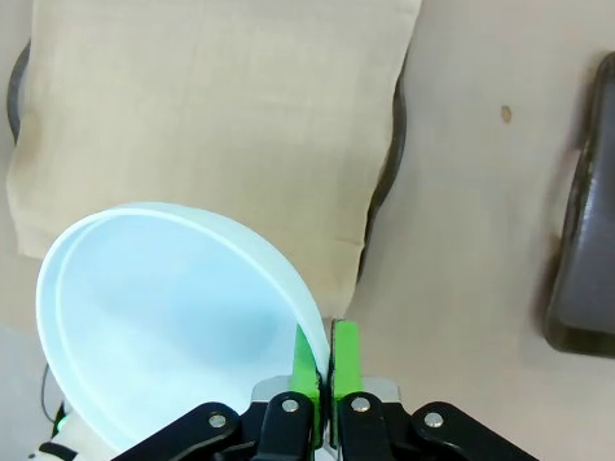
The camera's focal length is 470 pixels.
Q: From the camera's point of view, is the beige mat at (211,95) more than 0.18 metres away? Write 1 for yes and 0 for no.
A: 1
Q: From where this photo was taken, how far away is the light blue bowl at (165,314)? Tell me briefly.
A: The depth is 0.169 metres.
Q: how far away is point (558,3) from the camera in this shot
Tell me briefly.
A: 0.357 metres from the camera.
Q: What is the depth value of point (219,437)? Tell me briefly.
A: I'd say 0.097 metres.
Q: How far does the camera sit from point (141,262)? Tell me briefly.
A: It's 0.158 metres away.
